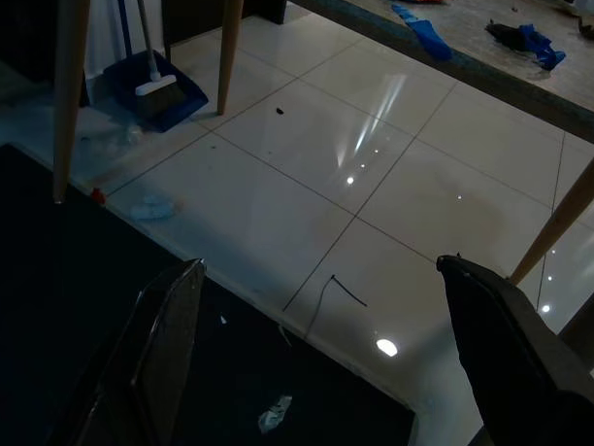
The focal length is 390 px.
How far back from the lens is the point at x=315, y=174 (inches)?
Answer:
roughly 48.8 in
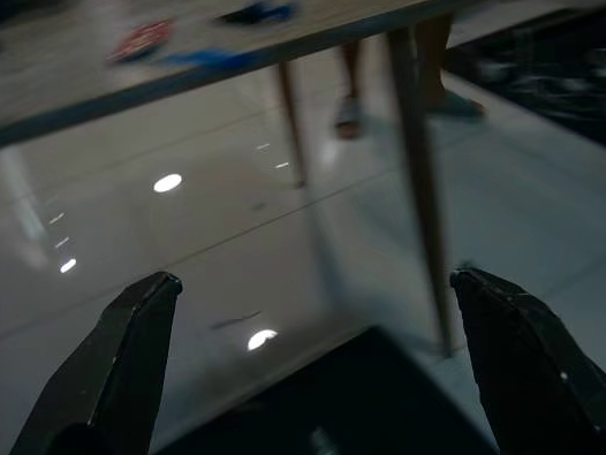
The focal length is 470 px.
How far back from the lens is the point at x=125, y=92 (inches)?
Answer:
roughly 13.8 in
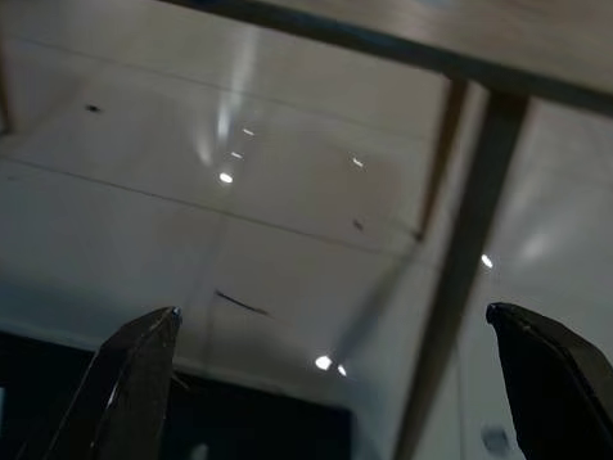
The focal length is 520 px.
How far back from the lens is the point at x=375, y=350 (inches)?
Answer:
roughly 39.8 in
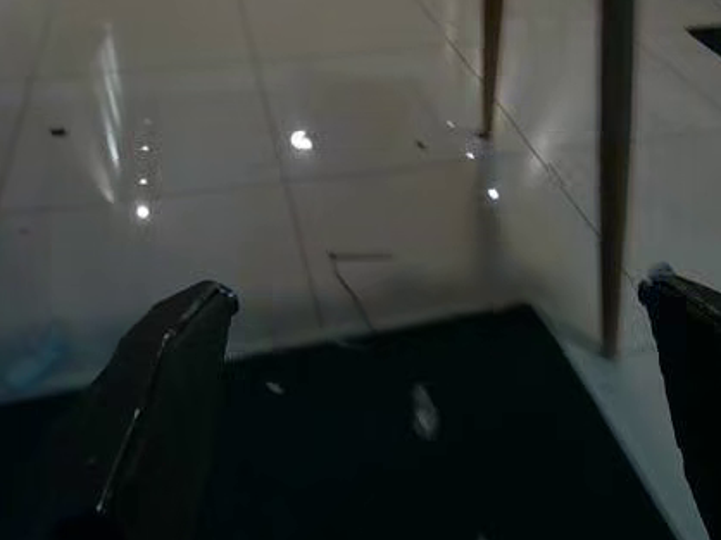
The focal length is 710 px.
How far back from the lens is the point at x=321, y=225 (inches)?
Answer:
roughly 51.5 in
